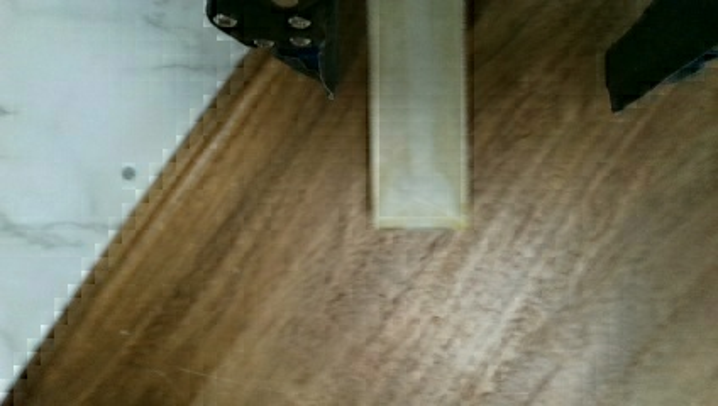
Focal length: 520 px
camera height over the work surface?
204 mm.
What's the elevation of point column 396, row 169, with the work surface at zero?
28 mm.
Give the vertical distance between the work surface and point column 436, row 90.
28 mm.
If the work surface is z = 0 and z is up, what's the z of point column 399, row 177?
28 mm.
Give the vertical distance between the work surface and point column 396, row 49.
28 mm.
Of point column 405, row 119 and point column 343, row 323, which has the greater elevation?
Point column 405, row 119.
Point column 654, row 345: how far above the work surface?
0 mm.
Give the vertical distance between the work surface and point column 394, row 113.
28 mm.
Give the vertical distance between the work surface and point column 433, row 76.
28 mm.
